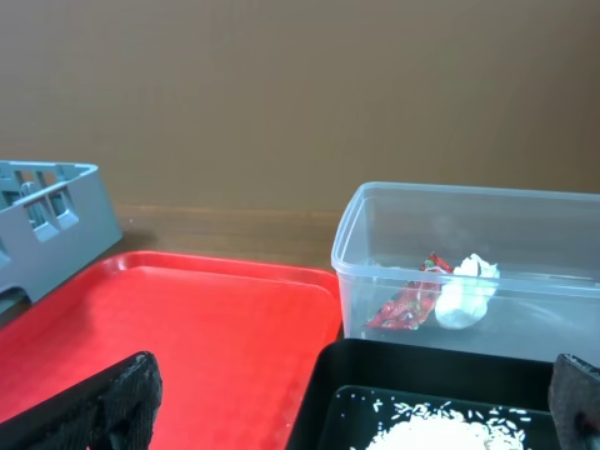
How far is the red tray seen at (235, 320) displaced sideways from the gripper fingers?
Answer:
11.8 cm left.
Looking at the image, how far left or right of the fingertips is the black tray seen at (424, 370)?
Answer:
5.2 cm right.
In gripper-forward terms, how far away is the black tray seen at (424, 370) from the tips?
Answer:
16.4 cm.
Given the gripper's current pointing direction, how far ahead of the fingertips is the red tray seen at (235, 320)?
Answer:
24.9 cm.
